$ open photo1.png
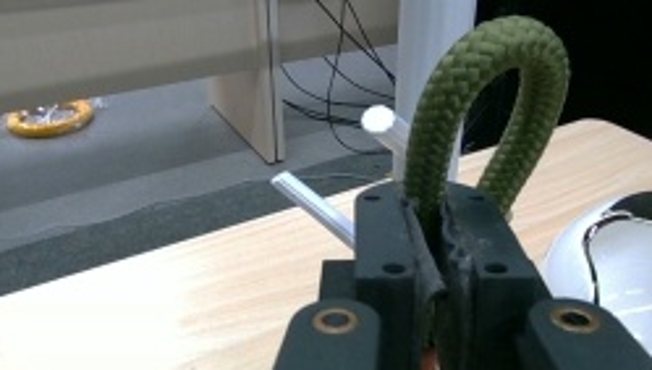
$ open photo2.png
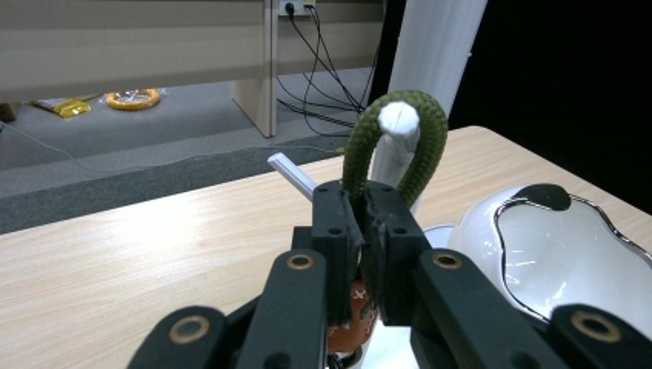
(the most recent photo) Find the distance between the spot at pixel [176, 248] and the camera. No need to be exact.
0.3 m.
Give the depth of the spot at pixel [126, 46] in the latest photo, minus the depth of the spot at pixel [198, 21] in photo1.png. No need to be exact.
-0.3 m.
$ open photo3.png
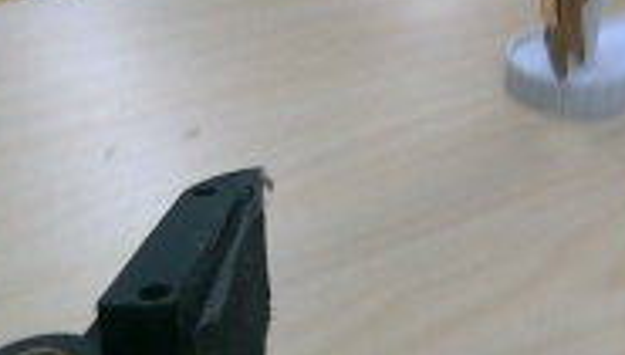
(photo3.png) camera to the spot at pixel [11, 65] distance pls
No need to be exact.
0.4 m.
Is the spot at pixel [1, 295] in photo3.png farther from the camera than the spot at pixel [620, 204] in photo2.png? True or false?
False.
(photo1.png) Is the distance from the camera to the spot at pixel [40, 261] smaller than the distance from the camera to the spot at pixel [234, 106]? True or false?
True.
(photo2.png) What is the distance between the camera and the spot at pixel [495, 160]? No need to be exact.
0.5 m.
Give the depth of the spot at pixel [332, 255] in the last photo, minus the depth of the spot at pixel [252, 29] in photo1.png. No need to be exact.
-1.4 m.
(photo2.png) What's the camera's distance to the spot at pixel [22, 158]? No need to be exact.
1.4 m.
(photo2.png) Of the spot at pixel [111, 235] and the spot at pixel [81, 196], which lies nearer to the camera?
The spot at pixel [111, 235].
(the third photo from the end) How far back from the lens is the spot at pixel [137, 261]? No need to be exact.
0.4 m.
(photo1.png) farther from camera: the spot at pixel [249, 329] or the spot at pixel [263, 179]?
The spot at pixel [263, 179].
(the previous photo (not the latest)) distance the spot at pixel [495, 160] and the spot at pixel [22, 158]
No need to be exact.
1.8 m.
